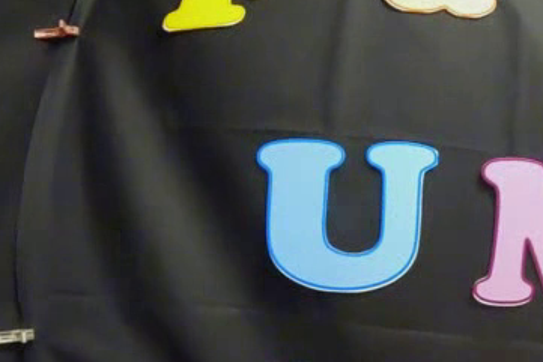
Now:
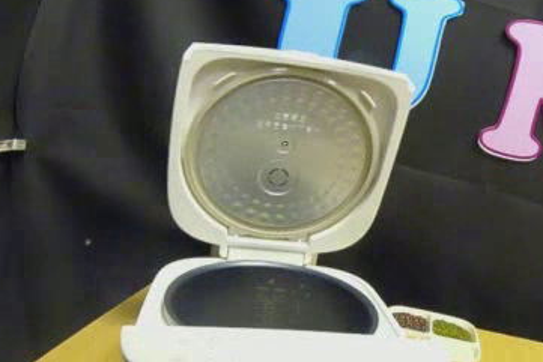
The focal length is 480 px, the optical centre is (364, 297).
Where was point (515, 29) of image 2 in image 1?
[490, 170]
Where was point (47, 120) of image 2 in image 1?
[50, 307]
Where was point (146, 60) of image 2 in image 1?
[139, 238]
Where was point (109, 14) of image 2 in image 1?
[96, 190]
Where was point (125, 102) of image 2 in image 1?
[127, 283]
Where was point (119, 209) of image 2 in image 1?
out of view
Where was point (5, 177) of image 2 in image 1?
out of view
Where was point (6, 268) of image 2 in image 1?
out of view
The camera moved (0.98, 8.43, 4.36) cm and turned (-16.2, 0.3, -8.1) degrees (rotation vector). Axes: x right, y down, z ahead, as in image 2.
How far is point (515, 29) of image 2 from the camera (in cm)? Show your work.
In image 1: (490, 170)
Lens distortion: too large to triangulate
Estimated depth: about 68.5 cm
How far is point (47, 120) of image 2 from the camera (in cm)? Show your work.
In image 1: (50, 307)
Lens distortion: too large to triangulate
Estimated depth: about 72.2 cm
